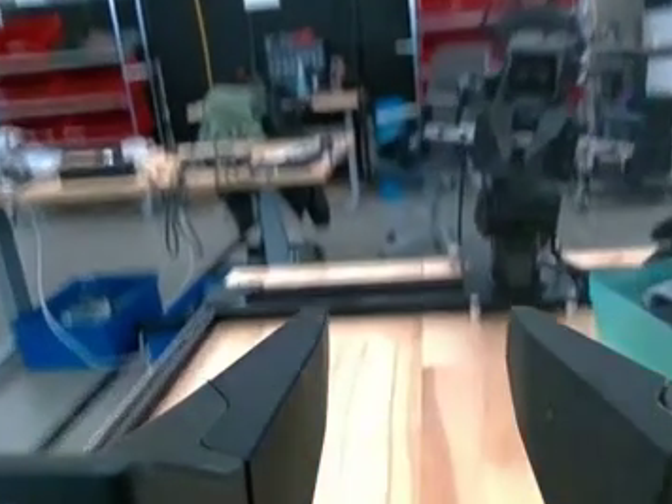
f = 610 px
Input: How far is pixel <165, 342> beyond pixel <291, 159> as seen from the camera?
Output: 54 centimetres
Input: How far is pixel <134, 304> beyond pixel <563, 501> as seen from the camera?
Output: 269 centimetres
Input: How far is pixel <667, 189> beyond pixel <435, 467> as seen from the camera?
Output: 323 centimetres
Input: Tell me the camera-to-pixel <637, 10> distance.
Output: 366 centimetres
